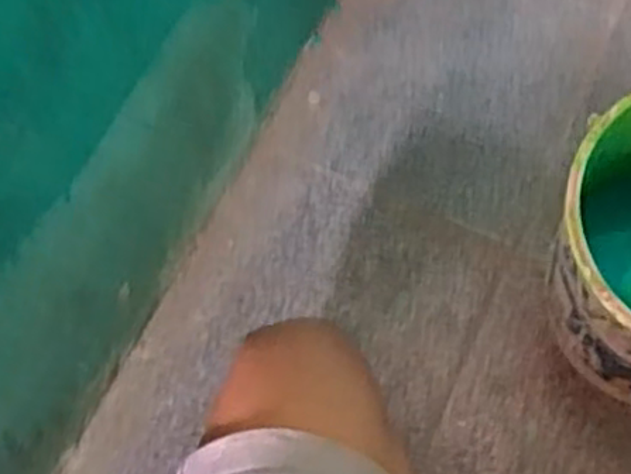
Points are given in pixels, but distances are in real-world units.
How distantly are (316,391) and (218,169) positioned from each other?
0.24m

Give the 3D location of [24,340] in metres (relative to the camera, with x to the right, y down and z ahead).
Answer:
(-0.175, 0.062, 0.580)

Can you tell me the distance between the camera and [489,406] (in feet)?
2.20

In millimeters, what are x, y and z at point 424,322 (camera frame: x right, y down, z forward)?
(86, 67, 699)

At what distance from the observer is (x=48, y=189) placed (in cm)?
52.8

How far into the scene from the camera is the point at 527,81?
0.76 m

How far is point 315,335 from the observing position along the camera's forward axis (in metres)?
0.58

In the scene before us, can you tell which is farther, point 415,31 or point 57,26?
point 415,31

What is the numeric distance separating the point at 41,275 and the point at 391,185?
293mm

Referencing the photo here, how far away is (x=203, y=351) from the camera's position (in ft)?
2.34

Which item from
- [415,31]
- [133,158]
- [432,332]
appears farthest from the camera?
[415,31]

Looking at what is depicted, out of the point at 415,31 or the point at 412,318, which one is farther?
the point at 415,31

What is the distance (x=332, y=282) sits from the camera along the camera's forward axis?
0.72 metres

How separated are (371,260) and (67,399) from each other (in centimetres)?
24.4

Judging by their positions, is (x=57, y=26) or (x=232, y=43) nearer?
(x=57, y=26)

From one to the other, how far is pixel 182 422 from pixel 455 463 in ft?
0.68

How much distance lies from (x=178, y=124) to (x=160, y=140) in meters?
0.02

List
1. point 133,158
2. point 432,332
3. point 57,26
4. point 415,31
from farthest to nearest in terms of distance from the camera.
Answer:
point 415,31 > point 432,332 > point 133,158 > point 57,26

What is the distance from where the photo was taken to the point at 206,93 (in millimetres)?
650

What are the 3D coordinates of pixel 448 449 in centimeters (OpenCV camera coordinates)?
(9.9, 15.6, 66.2)

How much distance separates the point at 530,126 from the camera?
2.434 ft

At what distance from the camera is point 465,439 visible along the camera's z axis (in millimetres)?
663

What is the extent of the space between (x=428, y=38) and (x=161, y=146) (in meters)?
0.28
